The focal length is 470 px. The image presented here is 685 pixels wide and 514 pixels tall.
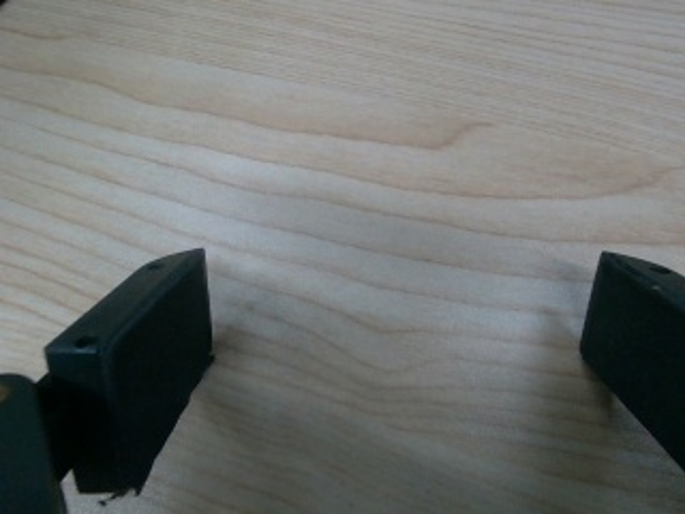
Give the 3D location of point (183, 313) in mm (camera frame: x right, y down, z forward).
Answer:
(-27, 10, 79)

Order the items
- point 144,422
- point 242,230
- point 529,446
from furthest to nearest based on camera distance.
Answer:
point 242,230 → point 529,446 → point 144,422

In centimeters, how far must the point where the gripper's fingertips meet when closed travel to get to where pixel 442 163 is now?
3.7

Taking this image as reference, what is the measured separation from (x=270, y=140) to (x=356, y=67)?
3.7cm

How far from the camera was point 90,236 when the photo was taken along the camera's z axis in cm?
11.6

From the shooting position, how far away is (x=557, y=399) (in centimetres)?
9.5

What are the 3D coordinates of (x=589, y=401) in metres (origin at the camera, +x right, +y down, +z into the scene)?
(0.051, 0.030, 0.095)

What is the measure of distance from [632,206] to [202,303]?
0.106 m

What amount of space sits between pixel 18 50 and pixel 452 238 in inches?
5.84

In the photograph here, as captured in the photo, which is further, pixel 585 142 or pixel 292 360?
pixel 585 142

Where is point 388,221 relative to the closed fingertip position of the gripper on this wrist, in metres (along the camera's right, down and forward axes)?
(0.001, -0.015, 0.004)

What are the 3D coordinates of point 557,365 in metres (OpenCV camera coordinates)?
(0.046, 0.023, 0.099)

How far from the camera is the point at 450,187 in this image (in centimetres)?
12.0

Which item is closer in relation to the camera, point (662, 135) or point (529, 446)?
point (529, 446)

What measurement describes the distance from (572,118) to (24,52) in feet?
0.555

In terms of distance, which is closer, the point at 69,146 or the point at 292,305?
the point at 292,305

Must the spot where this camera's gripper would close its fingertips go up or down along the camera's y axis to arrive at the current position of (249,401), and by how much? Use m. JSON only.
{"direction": "down", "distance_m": 0.024}

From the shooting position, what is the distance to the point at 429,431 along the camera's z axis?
9.3 cm

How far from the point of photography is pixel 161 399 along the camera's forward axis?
72 mm

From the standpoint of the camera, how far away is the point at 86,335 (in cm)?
6.1

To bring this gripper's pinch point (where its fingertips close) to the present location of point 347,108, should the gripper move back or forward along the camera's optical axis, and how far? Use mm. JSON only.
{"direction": "forward", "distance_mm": 22}

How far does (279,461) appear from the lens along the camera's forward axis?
0.299ft

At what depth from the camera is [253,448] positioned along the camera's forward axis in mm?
92

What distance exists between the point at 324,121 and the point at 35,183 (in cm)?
7.9

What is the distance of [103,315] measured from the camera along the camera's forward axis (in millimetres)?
66

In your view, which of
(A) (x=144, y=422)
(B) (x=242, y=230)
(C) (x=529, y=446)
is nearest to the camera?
(A) (x=144, y=422)

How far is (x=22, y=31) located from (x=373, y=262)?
14.2 cm
